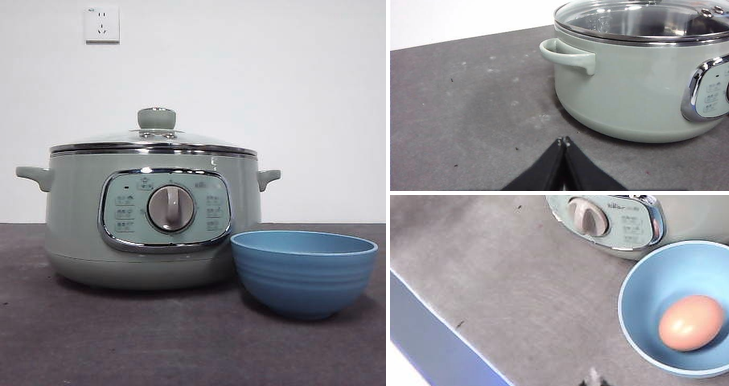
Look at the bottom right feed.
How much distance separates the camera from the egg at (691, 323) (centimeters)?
34.1 cm
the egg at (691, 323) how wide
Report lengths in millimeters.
57 mm
